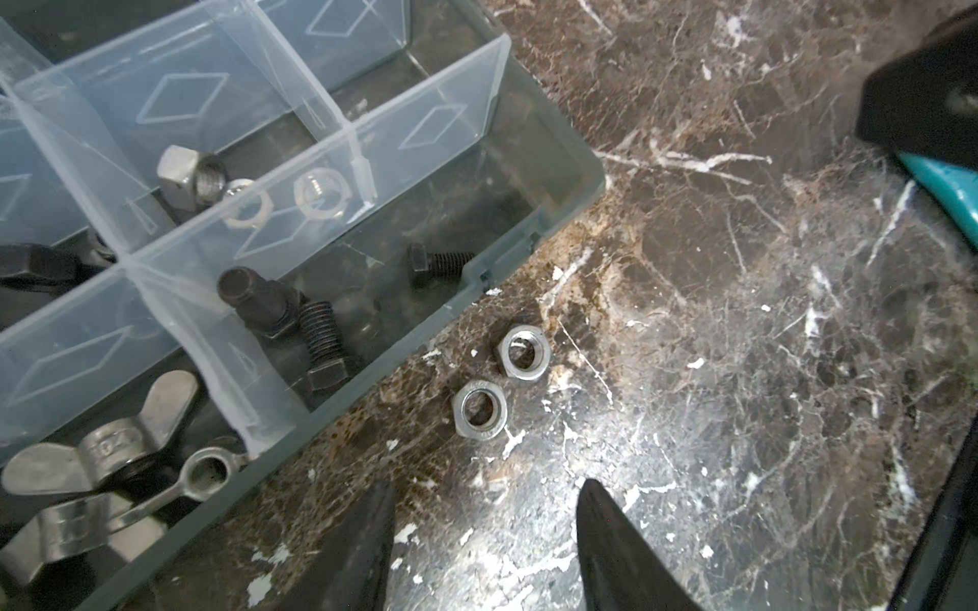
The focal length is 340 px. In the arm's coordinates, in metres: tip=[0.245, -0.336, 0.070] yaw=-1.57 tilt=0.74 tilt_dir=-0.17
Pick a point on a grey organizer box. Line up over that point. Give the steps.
Grey organizer box: pixel (446, 158)
Where the gripper would land: (462, 465)
Gap right in the picture: about -0.011 m
Gap up in the picture: about 0.137 m
Picture right, in the arm's axes = (cos(yaw), sin(yaw)) = (cos(-1.57), sin(-1.57)) = (0.001, -1.000)
Picture up, in the arm's axes = (-sin(yaw), cos(yaw)) = (1.000, 0.001)
Move = gap right * picture right + gap up * picture up = -0.011 * (0.001, -1.000) + 0.137 * (1.000, 0.001) = (0.137, 0.011) m
Target = tip + move = (0.245, -0.336) + (0.137, 0.011) = (0.382, -0.325) m
Distance to move = sqrt(0.137^2 + 0.011^2) = 0.137 m
Lined up before the move (within 0.02 m)? 0.137 >= 0.02, so no
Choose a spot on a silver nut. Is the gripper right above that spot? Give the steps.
Silver nut: pixel (484, 431)
Where the gripper would land: (462, 465)
Gap right in the picture: about 0.008 m
Gap up in the picture: about 0.014 m
Picture right, in the arm's axes = (cos(yaw), sin(yaw)) = (cos(-1.57), sin(-1.57)) = (0.001, -1.000)
Picture up, in the arm's axes = (-sin(yaw), cos(yaw)) = (1.000, 0.001)
Move = gap right * picture right + gap up * picture up = 0.008 * (0.001, -1.000) + 0.014 * (1.000, 0.001) = (0.014, -0.008) m
Target = tip + move = (0.245, -0.336) + (0.014, -0.008) = (0.259, -0.344) m
Distance to move = sqrt(0.014^2 + (-0.008)^2) = 0.016 m
Lined up (within 0.02 m)? 0.016 < 0.02, so yes
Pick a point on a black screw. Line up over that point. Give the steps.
Black screw: pixel (337, 365)
Where the gripper would land: (462, 465)
Gap right in the picture: about -0.050 m
Gap up in the picture: about 0.038 m
Picture right, in the arm's axes = (cos(yaw), sin(yaw)) = (cos(-1.57), sin(-1.57)) = (0.001, -1.000)
Picture up, in the arm's axes = (-sin(yaw), cos(yaw)) = (1.000, 0.001)
Move = gap right * picture right + gap up * picture up = -0.050 * (0.001, -1.000) + 0.038 * (1.000, 0.001) = (0.038, 0.050) m
Target = tip + move = (0.245, -0.336) + (0.038, 0.050) = (0.283, -0.286) m
Distance to move = sqrt(0.038^2 + 0.050^2) = 0.063 m
Lined up before the move (within 0.02 m)? 0.063 >= 0.02, so no
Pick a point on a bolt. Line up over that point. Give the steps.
Bolt: pixel (266, 302)
Where the gripper would land: (462, 465)
Gap right in the picture: about -0.076 m
Gap up in the picture: about 0.059 m
Picture right, in the arm's axes = (cos(yaw), sin(yaw)) = (cos(-1.57), sin(-1.57)) = (0.001, -1.000)
Picture up, in the arm's axes = (-sin(yaw), cos(yaw)) = (1.000, 0.001)
Move = gap right * picture right + gap up * picture up = -0.076 * (0.001, -1.000) + 0.059 * (1.000, 0.001) = (0.059, 0.076) m
Target = tip + move = (0.245, -0.336) + (0.059, 0.076) = (0.304, -0.260) m
Distance to move = sqrt(0.059^2 + 0.076^2) = 0.096 m
Lined up before the move (within 0.02 m)? 0.096 >= 0.02, so no
